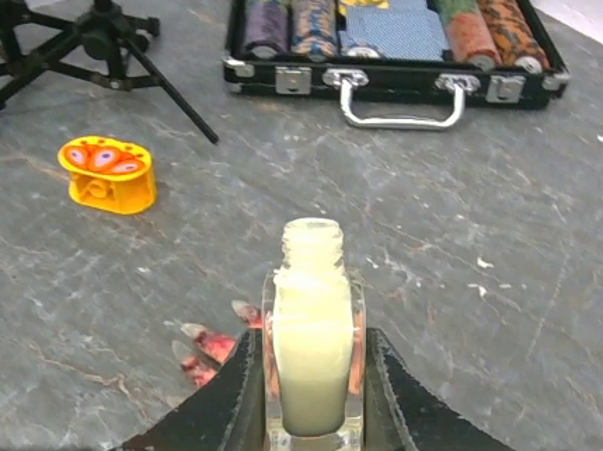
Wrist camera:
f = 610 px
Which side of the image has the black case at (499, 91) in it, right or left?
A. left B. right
B.

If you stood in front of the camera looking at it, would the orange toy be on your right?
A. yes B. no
A.

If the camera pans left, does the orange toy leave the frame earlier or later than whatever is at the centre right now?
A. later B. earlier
A.

